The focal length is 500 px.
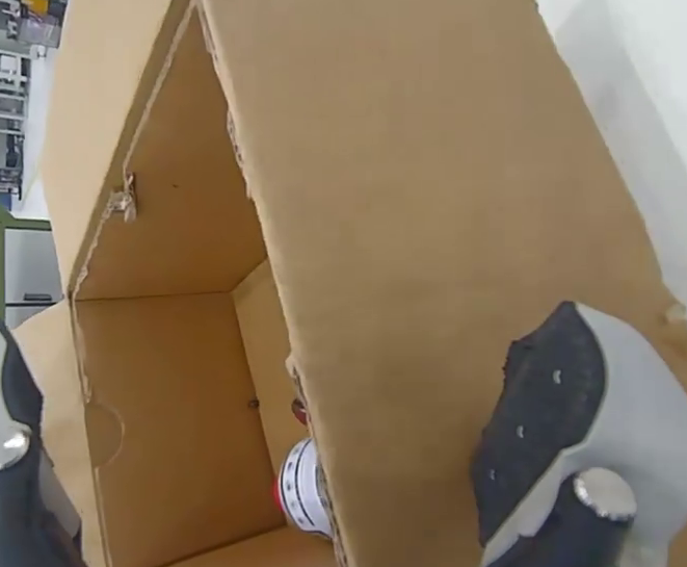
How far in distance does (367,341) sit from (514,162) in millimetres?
75

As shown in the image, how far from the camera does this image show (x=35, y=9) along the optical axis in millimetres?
3741

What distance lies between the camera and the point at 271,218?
0.140m

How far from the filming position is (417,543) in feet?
0.406

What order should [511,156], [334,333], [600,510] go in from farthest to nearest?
[511,156], [334,333], [600,510]

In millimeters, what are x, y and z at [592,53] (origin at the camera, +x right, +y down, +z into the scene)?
(109, -100, 229)

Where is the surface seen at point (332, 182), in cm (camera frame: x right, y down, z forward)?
(-0.4, -2.9, 14.7)

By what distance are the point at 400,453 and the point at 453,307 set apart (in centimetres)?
4.3

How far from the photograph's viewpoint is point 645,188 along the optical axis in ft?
0.708

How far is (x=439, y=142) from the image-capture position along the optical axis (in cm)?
15.9

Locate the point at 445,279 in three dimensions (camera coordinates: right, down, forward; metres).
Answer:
(0.028, -0.001, 0.147)

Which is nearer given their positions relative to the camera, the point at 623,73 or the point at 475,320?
the point at 475,320

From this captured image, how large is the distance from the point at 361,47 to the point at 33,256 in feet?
6.287

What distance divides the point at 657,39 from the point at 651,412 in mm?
191

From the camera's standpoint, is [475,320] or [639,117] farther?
[639,117]

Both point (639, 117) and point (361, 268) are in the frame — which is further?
point (639, 117)

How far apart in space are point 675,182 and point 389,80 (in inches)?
4.99

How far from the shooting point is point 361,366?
5.27 inches

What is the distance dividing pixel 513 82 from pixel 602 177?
0.137 ft

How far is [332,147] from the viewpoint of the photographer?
149 millimetres

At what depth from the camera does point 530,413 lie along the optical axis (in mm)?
91

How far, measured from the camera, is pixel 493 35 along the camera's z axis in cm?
17.4

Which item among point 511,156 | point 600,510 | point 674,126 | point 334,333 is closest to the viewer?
point 600,510
